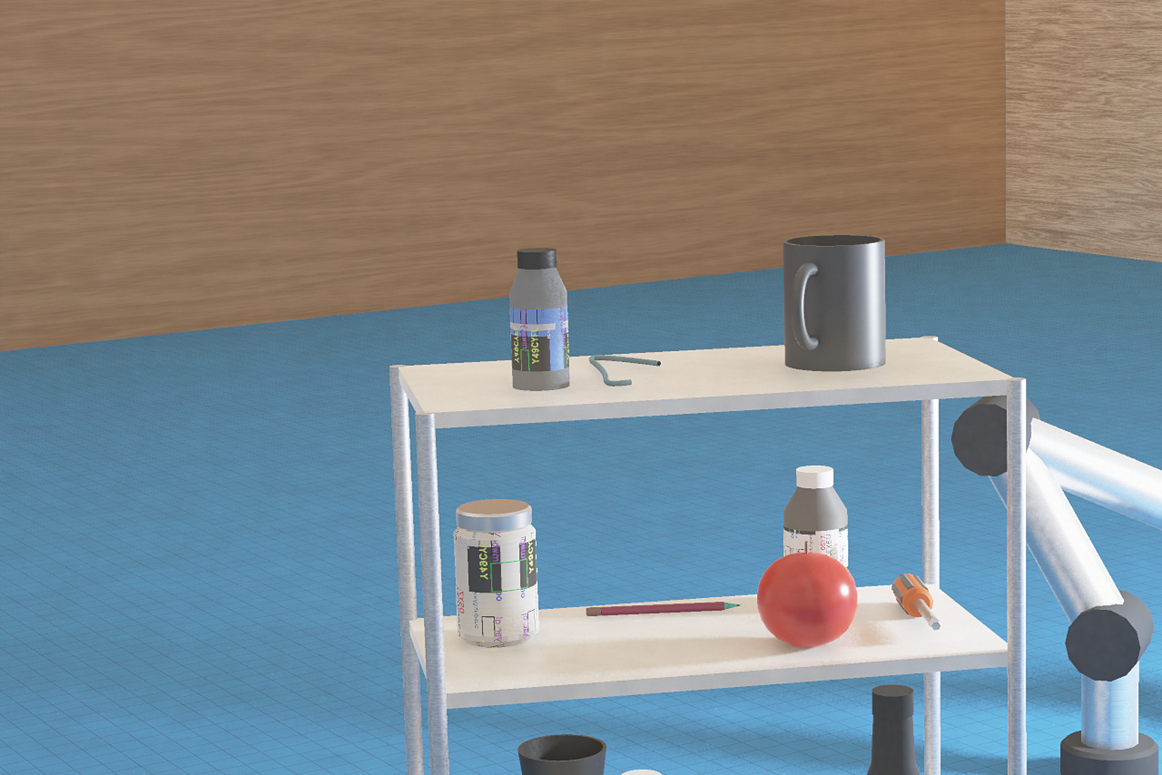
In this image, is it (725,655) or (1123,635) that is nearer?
(725,655)

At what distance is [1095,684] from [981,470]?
8.70 inches

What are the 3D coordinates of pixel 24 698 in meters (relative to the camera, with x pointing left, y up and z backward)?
(0.594, -0.331, -2.681)

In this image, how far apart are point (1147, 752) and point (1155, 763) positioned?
0.02 m

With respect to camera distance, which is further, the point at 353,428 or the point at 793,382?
the point at 353,428

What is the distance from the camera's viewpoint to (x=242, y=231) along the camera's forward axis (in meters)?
5.43

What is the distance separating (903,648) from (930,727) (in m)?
0.24

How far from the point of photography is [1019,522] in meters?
1.91

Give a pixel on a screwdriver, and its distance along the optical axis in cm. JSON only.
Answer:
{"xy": [915, 598], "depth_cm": 203.0}

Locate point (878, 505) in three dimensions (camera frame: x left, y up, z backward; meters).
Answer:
(-0.412, -0.164, -3.486)

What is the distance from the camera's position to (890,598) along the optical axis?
6.896ft

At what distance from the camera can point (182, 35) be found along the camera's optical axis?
5.30 meters

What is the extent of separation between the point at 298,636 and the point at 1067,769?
97.5 cm

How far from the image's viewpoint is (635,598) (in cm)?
302.1

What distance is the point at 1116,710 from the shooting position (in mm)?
2281

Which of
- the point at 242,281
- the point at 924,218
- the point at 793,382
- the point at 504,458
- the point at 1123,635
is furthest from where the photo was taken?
the point at 924,218

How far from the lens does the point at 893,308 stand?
5417mm

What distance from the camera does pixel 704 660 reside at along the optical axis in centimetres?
193.4

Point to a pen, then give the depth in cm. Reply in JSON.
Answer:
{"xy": [659, 608], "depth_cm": 207.3}
